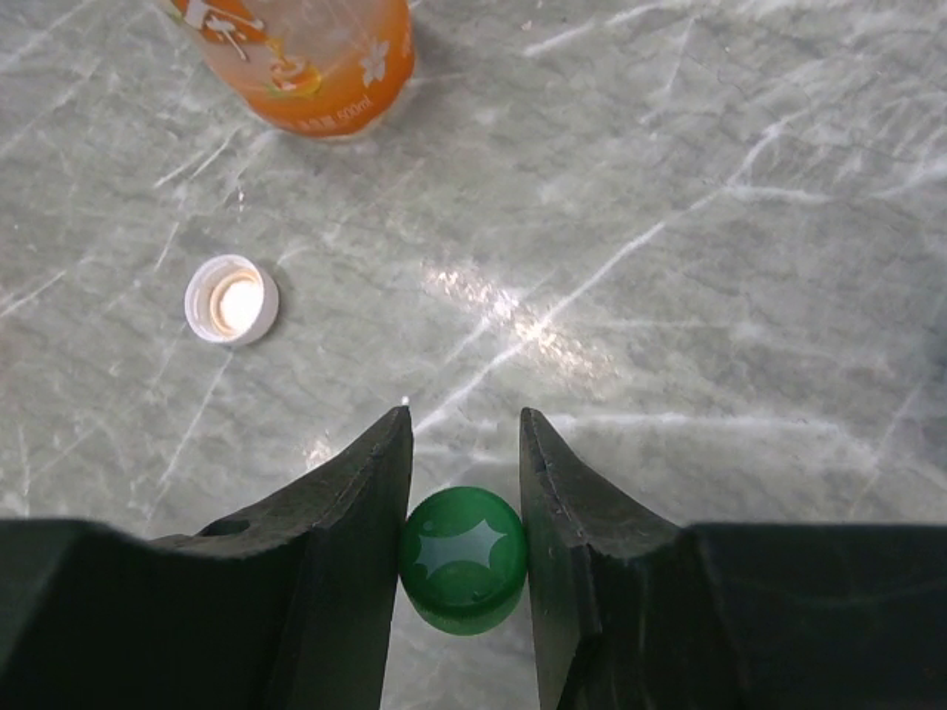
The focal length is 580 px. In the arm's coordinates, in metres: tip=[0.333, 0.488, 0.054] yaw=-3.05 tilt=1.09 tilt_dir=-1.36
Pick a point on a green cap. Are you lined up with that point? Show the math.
Green cap: pixel (463, 559)
Going straight down, the gripper lands at: (493, 432)
Error right in the picture ≈ 0.008 m (as if seen from straight overhead; perspective puts the point's pixel left of the landing spot)
Error up in the picture ≈ -0.029 m
Picture right, in the arm's axes = (cos(yaw), sin(yaw)) = (cos(-3.05), sin(-3.05)) = (-0.996, -0.091)
Picture up, in the arm's axes = (-sin(yaw), cos(yaw)) = (0.091, -0.996)
Move = error right · picture right + error up · picture up = 0.008 · (-0.996, -0.091) + (-0.029) · (0.091, -0.996) = (-0.011, 0.028) m
Goal = tip + move = (0.333, 0.488) + (-0.011, 0.028) = (0.322, 0.516) m
Distance to move = √((-0.011)² + 0.028²) = 0.030 m
Lined up (within 0.02 m)? 0.030 ≥ 0.02, so no
